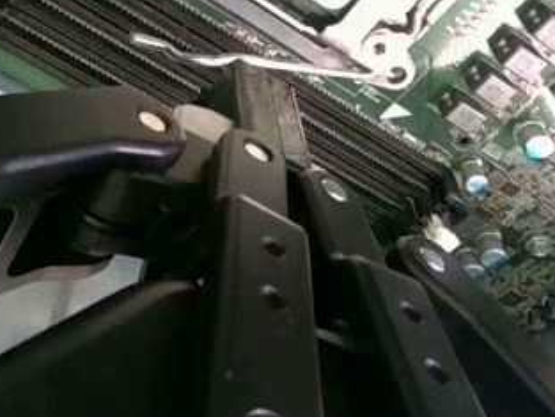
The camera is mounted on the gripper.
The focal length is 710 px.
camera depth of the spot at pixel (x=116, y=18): 18 cm.
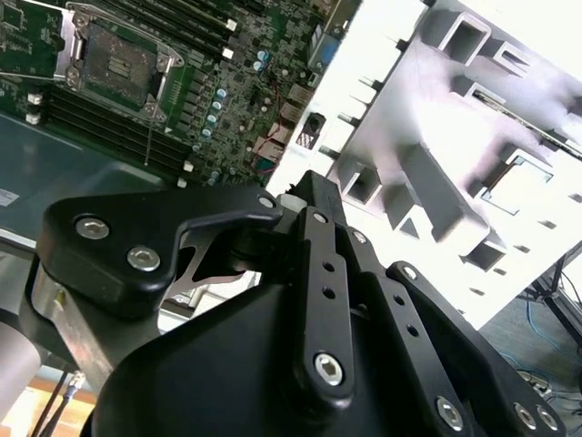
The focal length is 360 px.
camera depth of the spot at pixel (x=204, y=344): 6 cm.
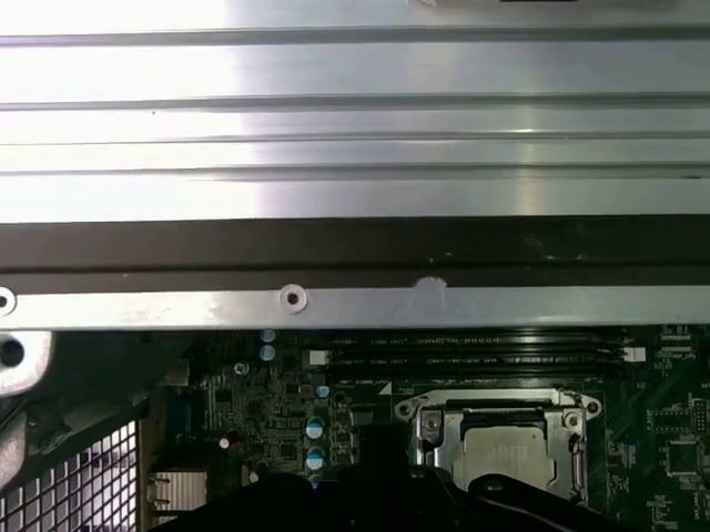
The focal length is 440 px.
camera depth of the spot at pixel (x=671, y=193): 25 cm.
